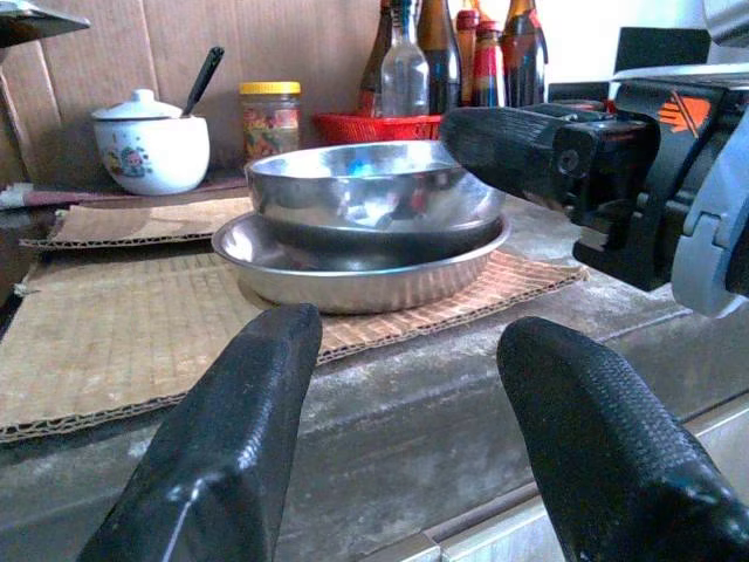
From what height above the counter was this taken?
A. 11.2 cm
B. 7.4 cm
A. 11.2 cm

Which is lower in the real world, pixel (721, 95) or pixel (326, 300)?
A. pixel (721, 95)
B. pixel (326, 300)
B. pixel (326, 300)

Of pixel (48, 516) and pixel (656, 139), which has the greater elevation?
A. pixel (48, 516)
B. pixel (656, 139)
B. pixel (656, 139)

